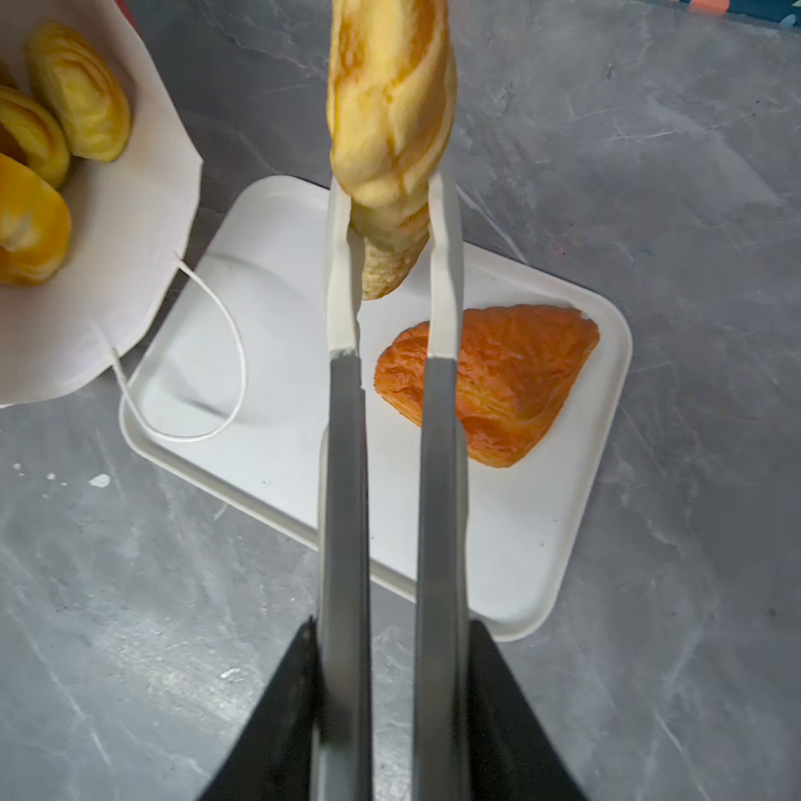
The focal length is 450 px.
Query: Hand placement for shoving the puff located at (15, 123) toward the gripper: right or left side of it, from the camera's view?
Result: left
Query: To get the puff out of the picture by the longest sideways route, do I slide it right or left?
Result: right
